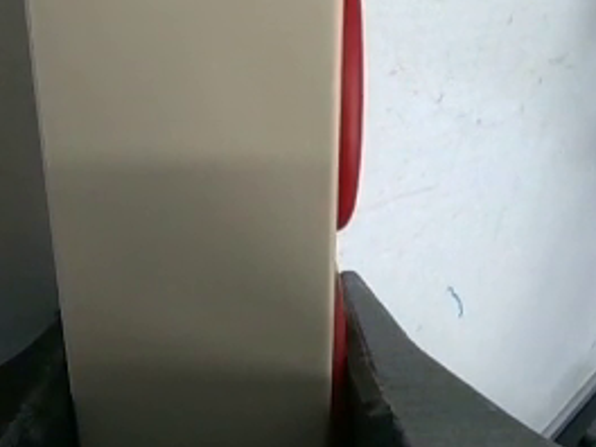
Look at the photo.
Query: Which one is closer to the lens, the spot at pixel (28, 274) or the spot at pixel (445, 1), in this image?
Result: It looks like the spot at pixel (28, 274) is nearer.
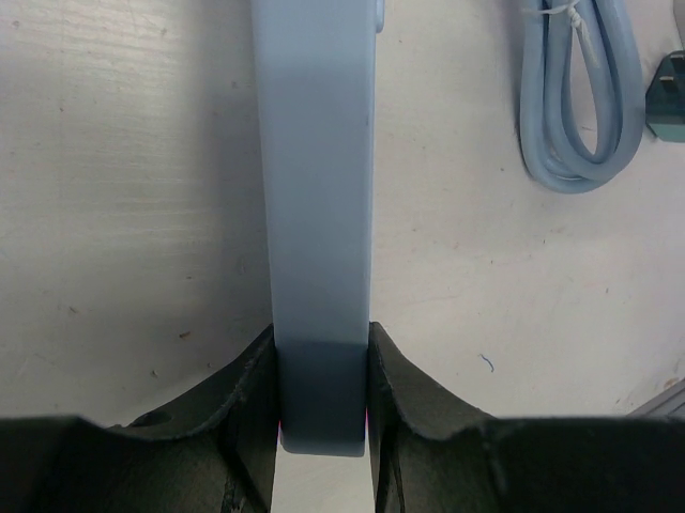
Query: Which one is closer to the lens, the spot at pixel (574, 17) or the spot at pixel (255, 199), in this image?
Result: It looks like the spot at pixel (255, 199) is nearer.
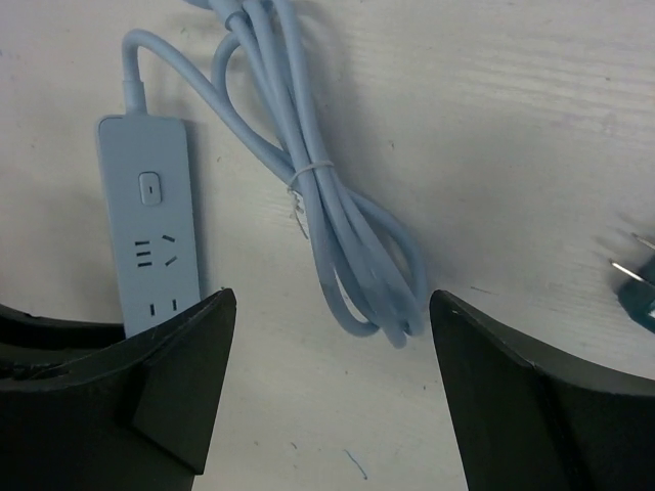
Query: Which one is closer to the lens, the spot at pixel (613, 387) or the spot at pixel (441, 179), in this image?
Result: It looks like the spot at pixel (613, 387) is nearer.
